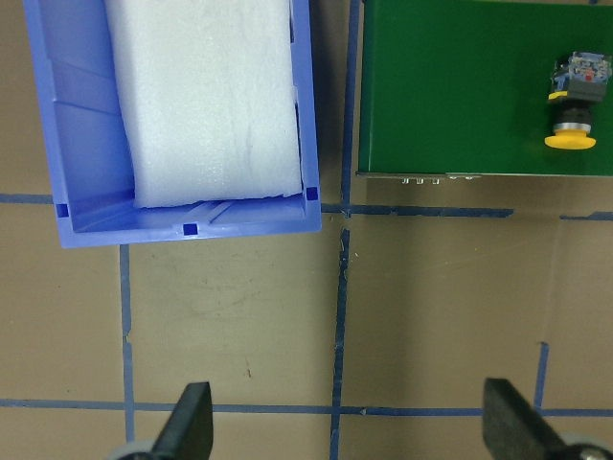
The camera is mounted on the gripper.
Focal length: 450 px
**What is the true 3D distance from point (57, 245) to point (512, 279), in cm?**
Looks like 50.7cm.

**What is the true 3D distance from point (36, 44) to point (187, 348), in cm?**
Looks like 33.5cm.

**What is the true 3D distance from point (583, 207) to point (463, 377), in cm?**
Looks like 23.6cm.

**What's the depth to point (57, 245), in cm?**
48.7cm, roughly.

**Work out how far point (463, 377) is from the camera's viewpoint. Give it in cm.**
Close to 52.7cm.

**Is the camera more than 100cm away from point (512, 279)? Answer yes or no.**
No

